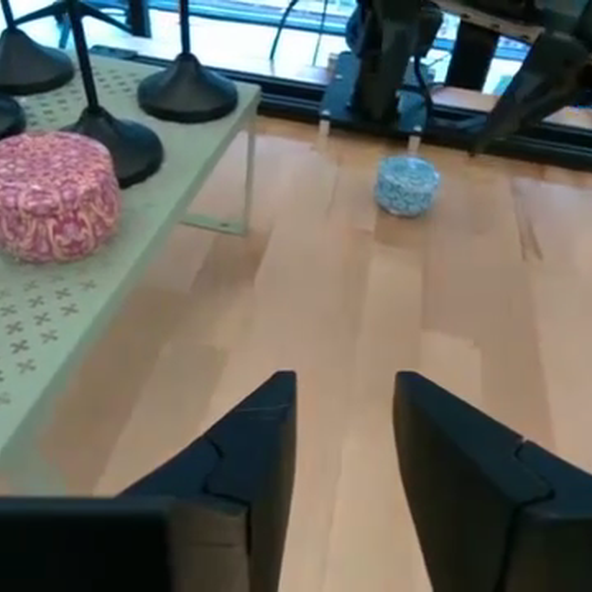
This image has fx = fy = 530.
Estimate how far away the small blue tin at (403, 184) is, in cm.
50.3
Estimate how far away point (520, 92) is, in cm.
32.5
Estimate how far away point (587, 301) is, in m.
0.465
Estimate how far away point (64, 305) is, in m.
0.229
